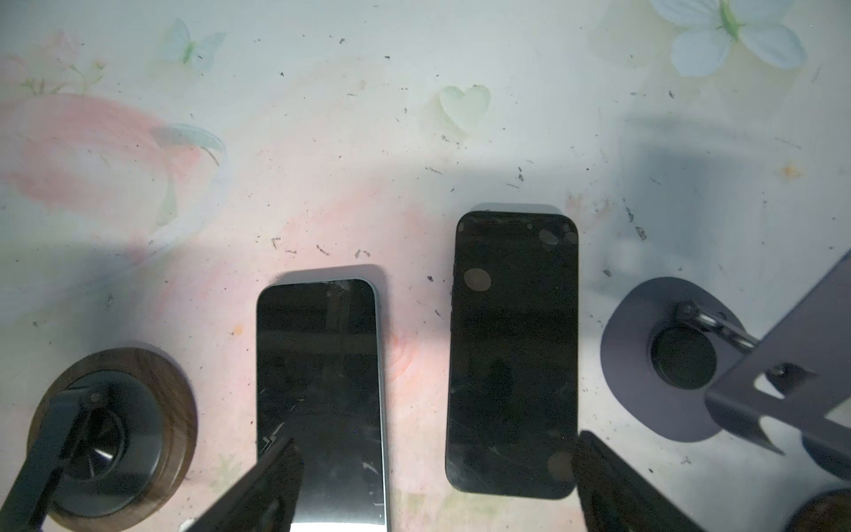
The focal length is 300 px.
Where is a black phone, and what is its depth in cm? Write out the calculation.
Position in the image: (511, 355)
Endpoints: (450, 352), (577, 357)
Span in the image = sqrt((577 - 450)^2 + (357 - 352)^2) = 127 px
Real span ≈ 7.1 cm
Depth = focal length * real span / span in the image = 300 * 7.1 / 127 = 16.8 cm
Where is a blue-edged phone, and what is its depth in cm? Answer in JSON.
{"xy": [322, 391], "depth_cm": 17.2}
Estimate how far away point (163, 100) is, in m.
0.205
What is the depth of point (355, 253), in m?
0.188
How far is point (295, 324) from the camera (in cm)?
17.5
